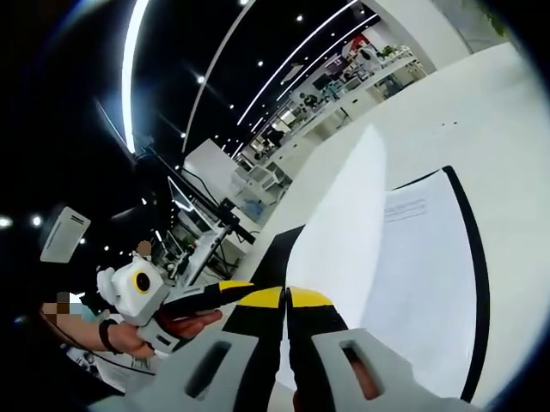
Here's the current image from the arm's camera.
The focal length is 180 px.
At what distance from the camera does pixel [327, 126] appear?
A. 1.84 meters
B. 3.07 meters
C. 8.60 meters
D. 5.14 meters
B.
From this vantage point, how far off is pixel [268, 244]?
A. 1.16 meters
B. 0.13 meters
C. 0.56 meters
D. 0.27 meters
C.
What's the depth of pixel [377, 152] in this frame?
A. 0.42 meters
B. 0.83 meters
A.
